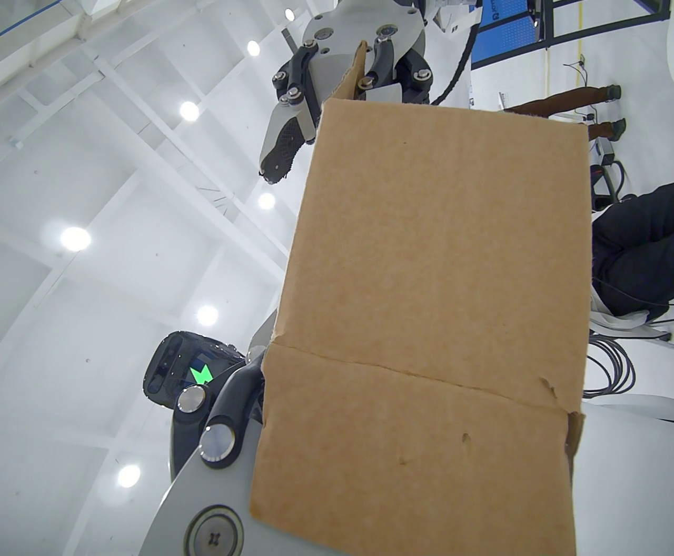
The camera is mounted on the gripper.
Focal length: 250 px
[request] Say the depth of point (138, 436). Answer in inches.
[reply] 125.3 in or so.
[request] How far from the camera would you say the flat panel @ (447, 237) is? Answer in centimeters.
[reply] Its depth is about 5.6 cm.
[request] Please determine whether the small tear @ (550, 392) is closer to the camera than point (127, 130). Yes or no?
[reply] Yes.
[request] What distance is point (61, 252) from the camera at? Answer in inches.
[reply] Roughly 102.9 in from the viewpoint.
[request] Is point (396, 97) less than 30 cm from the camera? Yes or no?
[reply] Yes.
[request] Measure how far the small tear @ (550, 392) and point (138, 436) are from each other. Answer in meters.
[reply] They're about 4.490 m apart.
